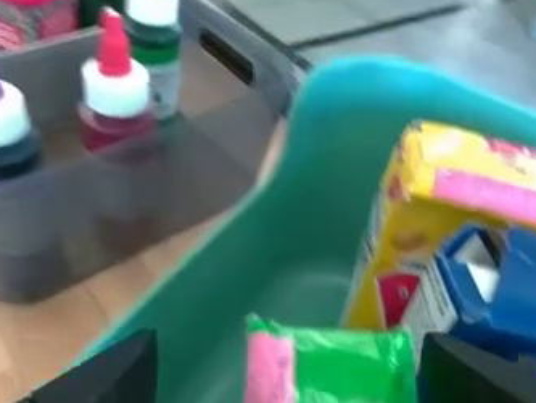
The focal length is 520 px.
To line the yellow box at pixel (x=464, y=178) up with the gripper, the robot's other arm would have to move it in this image to the left.
Vertical direction of the yellow box at pixel (x=464, y=178) from the blue cereal box at pixel (x=531, y=295) in the frame: up
Relative to the gripper, the blue cereal box at pixel (x=531, y=295) is on the right.
